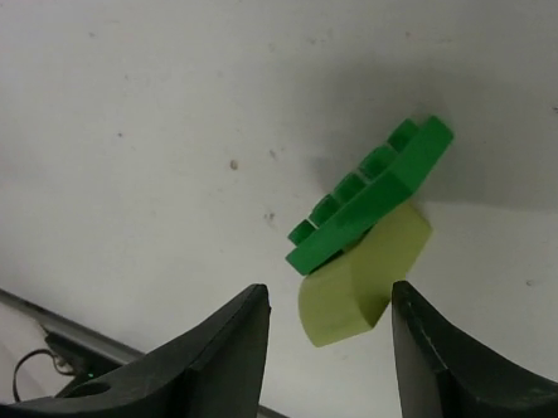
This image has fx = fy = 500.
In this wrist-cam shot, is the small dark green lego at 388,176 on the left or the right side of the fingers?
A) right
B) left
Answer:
A)
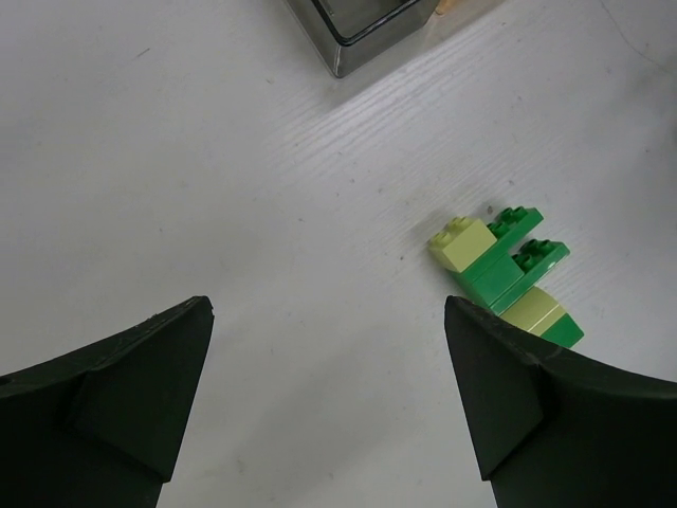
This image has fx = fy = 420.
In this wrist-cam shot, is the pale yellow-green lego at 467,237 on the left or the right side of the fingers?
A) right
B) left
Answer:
A)
